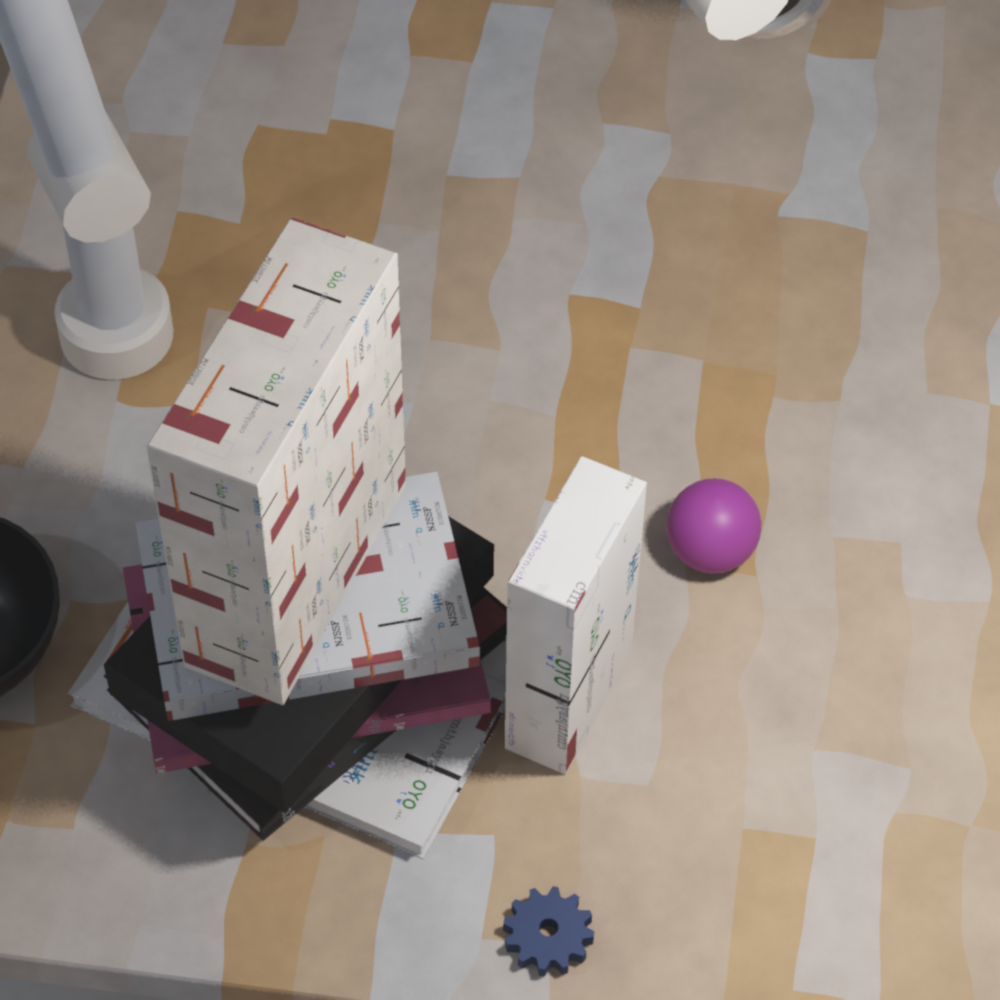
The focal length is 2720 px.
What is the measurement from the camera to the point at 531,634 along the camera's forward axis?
1453mm

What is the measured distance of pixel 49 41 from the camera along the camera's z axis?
58.28 inches

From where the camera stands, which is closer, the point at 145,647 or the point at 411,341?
the point at 145,647

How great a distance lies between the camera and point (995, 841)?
5.043 ft

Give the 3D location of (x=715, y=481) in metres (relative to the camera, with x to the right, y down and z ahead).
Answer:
(0.128, -0.011, 1.613)

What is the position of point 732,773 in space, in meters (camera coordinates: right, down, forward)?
(0.133, 0.157, 1.561)

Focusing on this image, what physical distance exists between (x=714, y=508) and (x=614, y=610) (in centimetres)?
12.2

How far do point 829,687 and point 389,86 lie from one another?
1.793 ft

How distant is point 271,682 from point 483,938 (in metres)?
0.191

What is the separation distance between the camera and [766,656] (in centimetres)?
160.5

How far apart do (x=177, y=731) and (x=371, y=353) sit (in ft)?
0.845

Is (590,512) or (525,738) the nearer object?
(590,512)

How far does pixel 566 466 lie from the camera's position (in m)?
1.682

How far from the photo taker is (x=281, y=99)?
185.4 centimetres

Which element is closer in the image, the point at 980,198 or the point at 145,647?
the point at 145,647

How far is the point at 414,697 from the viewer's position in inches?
60.40

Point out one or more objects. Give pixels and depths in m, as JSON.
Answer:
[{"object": "ball", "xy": [714, 525], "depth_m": 1.595}, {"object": "gear", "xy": [544, 945], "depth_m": 1.488}]

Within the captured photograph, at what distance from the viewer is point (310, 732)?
1481 millimetres
